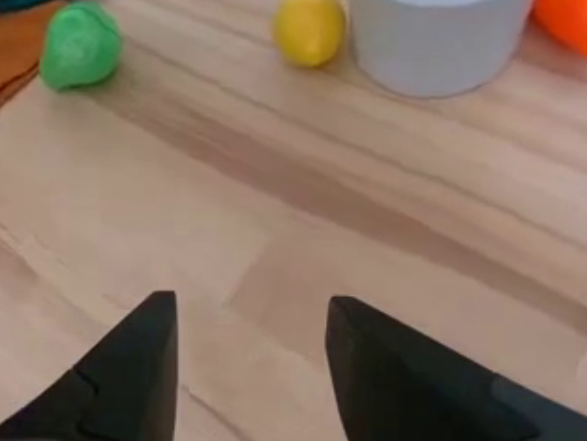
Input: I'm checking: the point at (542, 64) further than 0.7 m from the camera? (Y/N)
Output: N.
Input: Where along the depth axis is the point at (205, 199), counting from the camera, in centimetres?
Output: 35.3 cm.
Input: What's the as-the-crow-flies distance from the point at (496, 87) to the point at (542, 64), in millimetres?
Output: 28 mm.
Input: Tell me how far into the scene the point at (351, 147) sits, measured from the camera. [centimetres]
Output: 35.8 cm.
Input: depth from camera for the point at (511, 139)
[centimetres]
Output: 35.1 cm.
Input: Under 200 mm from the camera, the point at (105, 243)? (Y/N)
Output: N.
